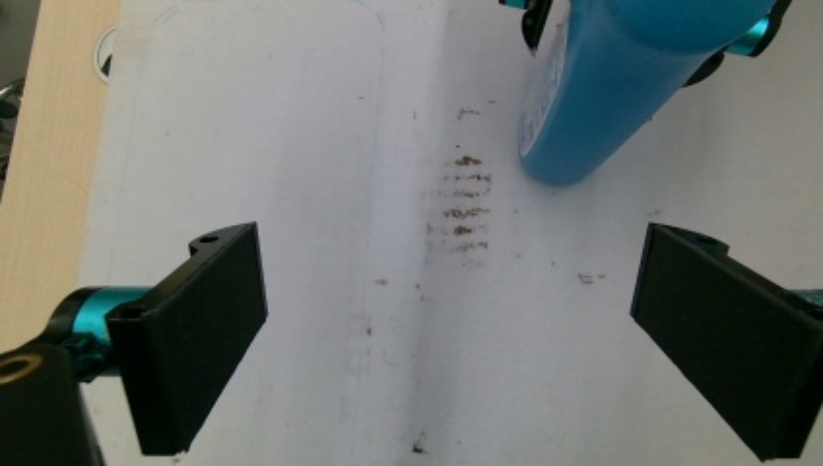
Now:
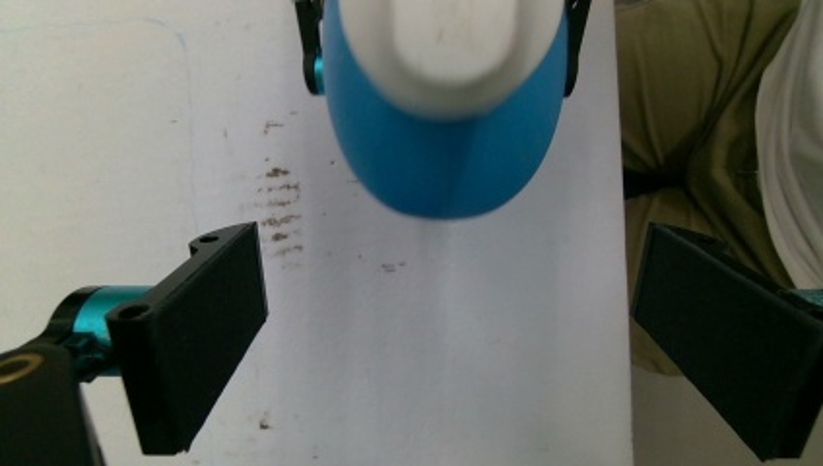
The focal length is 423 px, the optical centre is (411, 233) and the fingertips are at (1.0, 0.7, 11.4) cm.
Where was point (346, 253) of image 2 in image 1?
[537, 257]
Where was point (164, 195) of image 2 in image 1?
[339, 172]
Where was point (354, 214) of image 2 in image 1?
[551, 214]
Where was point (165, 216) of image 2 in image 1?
[338, 195]
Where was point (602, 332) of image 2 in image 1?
out of view
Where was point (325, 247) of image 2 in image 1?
[513, 247]
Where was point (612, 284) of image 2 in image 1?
out of view
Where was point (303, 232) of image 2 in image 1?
[491, 228]
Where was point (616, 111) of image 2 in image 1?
out of view
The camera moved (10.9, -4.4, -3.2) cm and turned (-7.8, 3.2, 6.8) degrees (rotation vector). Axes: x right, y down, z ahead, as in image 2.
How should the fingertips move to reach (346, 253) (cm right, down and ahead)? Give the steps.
Match in image 1: (537, 257)
Lens distortion: small
Corrected for the turn = (537, 257) rotated by (7.8, -3.2, -6.8) degrees = (511, 186)
Parallax in x = 511 - 346 = 165 px
Pixels from centre = 511 - 411 = 100 px
Depth = (focal length * move right - pixels from centre * move ahead) / parallax = (423 * 10.9 - 100 * (-3.2)) / 165 = (4610.7 - (-320)) / 165 = 4930.7 / 165 = 29.9 cm
Right of the camera = (x - centre x) * depth / focal length = (346 - 411) * 29.9 / 423 = -4.6 cm
Down from the camera = (y - centre y) * depth / focal length = (253 - 233) * 29.9 / 423 = 1.4 cm
From the fingertips = (right, down, depth) - fingertips = (-4.6, 1.4, 29.9) - (1.0, 0.7, 11.4) = (-5.6, 0.7, 18.5) cm
If I closed now, would that point be between the fingertips? no
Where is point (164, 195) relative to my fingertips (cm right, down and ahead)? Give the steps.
Match in image 1: (339, 172)
Lens distortion: small
Corrected for the turn = (339, 172) rotated by (7.8, -3.2, -6.8) degrees = (302, 122)
Parallax in x = 302 - 164 = 138 px
Pixels from centre = 302 - 411 = -109 px
Depth = (focal length * move right - pixels from centre * move ahead) / parallax = (423 * 10.9 - (-109) * (-3.2)) / 138 = (4610.7 - 348.8) / 138 = 4261.9 / 138 = 30.9 cm
Right of the camera ≈ -18.3 cm
Down from the camera ≈ -2.8 cm
From the fingertips = (right, down, depth) - fingertips = (-18.3, -2.8, 30.9) - (1.0, 0.7, 11.4) = (-19.3, -3.5, 19.5) cm
If I closed now, would that point be between the fingertips? no
